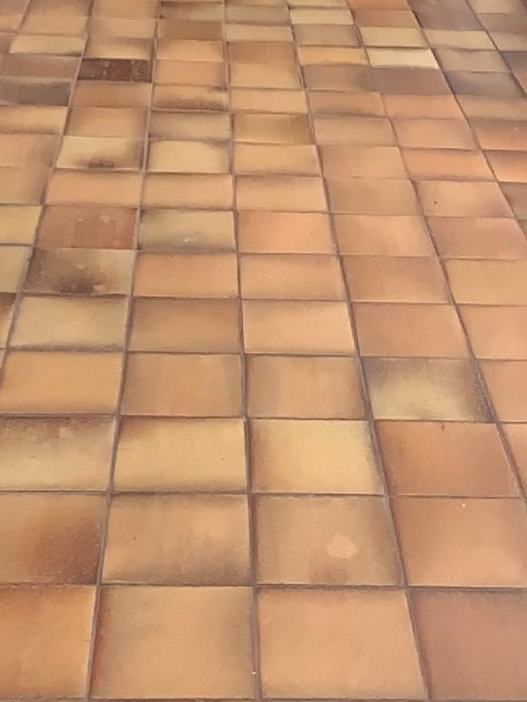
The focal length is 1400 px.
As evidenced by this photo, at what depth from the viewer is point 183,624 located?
222 centimetres

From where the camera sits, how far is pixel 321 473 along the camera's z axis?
260 centimetres

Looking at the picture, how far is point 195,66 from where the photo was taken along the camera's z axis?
15.1ft

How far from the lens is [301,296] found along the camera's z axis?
3227mm

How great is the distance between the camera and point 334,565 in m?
2.37

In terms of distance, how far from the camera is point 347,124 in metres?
4.20

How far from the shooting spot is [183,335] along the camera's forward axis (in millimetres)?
3026

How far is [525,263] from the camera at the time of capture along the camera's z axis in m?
3.43

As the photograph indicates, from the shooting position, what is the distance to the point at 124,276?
3256mm
